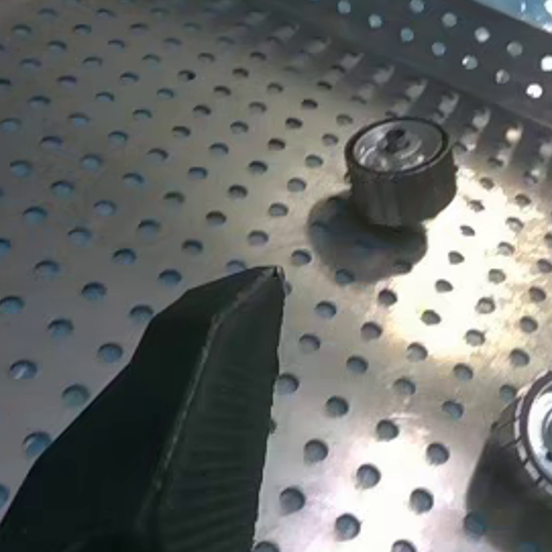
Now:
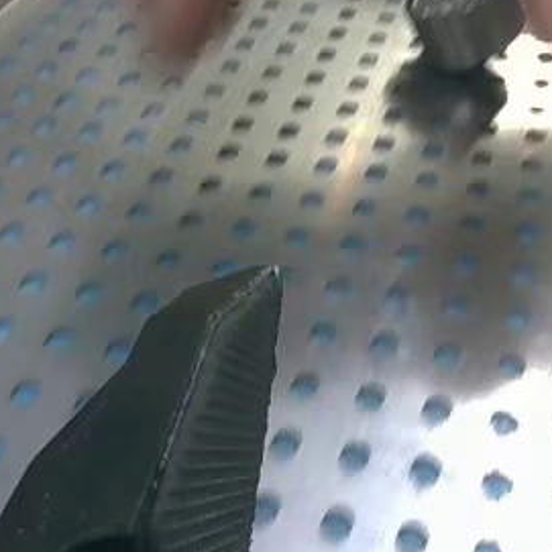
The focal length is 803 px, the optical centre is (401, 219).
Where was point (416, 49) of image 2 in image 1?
[347, 185]
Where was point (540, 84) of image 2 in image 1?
[456, 255]
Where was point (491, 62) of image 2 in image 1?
[416, 221]
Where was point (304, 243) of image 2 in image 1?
hidden
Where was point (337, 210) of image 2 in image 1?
hidden
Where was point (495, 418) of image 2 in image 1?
out of view
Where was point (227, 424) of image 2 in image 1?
on the gripper
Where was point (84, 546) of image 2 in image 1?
on the gripper
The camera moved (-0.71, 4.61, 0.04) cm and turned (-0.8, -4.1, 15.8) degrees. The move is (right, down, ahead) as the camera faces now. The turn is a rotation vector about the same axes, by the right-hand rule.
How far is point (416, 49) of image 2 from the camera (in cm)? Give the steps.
Match in image 1: (347, 185)
Lens distortion: small
Corrected for the turn = (347, 185) rotated by (0.8, 4.1, -15.8) degrees = (395, 182)
Parallax in y = 182 − 49 = 133 px
Pixels from centre = 182 − 219 = -37 px
Depth = (focal length × move down − pixels from centre × move ahead) / parallax = (803 × 4.61 − (-37) × 0.04) / 133 = (3701.83 − (-1.48)) / 133 = 3703.31 / 133 = 27.8 cm
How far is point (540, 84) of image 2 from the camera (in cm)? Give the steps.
Match in image 1: (456, 255)
Lens distortion: small
Corrected for the turn = (456, 255) rotated by (0.8, 4.1, -15.8) degrees = (520, 220)
Parallax in y = 220 − 84 = 136 px
Pixels from centre = 220 − 219 = 1 px
Depth = (focal length × move down − pixels from centre × move ahead) / parallax = (803 × 4.61 − 1 × 0.04) / 136 = (3701.83 − 0.04) / 136 = 3701.79 / 136 = 27.2 cm
